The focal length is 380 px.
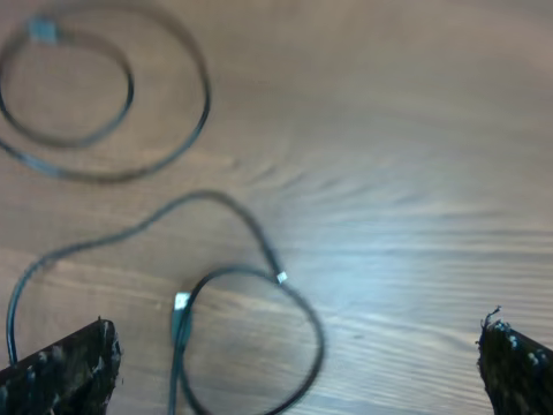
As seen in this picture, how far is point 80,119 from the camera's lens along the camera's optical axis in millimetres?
365

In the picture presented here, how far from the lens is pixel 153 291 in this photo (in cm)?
32.8

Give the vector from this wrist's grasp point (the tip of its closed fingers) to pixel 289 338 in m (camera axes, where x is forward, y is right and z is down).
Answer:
(0.226, 0.006, 0.078)

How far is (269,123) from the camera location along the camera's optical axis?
0.369 m

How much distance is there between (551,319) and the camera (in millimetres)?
330

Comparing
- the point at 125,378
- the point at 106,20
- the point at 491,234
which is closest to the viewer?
the point at 125,378

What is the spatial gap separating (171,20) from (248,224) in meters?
0.231

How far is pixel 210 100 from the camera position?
373 millimetres

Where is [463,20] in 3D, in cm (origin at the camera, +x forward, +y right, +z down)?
(40.7, 21.2, -21.2)

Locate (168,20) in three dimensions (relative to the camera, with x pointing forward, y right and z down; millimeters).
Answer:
(394, -111, -194)

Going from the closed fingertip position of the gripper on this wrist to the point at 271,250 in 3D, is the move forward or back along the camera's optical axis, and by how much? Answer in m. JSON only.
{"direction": "forward", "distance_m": 0.244}

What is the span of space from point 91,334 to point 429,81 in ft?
1.306

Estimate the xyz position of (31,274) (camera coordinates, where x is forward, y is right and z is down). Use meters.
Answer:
(0.330, -0.207, 0.057)

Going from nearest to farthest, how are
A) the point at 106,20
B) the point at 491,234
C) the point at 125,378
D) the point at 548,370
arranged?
the point at 548,370
the point at 125,378
the point at 491,234
the point at 106,20

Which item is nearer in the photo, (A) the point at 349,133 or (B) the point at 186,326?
(B) the point at 186,326

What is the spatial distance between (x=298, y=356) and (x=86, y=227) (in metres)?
0.217

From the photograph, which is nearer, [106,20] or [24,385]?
[24,385]

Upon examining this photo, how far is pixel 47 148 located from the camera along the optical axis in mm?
358

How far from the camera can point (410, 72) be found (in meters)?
0.389

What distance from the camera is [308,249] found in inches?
13.39

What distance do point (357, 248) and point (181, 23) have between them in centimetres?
29.1

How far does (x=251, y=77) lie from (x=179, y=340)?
25.7 centimetres

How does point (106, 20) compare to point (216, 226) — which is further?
point (106, 20)

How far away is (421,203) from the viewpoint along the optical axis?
35.4 centimetres

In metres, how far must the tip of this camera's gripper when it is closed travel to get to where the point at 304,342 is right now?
0.241

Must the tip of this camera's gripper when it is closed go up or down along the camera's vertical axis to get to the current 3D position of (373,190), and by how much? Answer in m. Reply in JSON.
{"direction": "up", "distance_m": 0.050}

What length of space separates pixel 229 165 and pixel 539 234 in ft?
1.020
